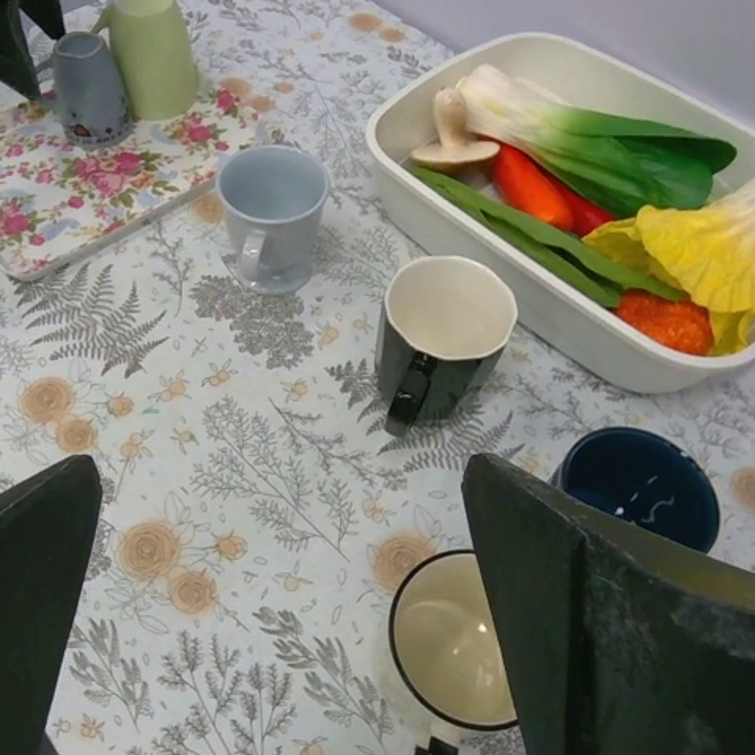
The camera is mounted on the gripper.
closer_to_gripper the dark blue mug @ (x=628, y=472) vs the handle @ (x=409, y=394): the handle
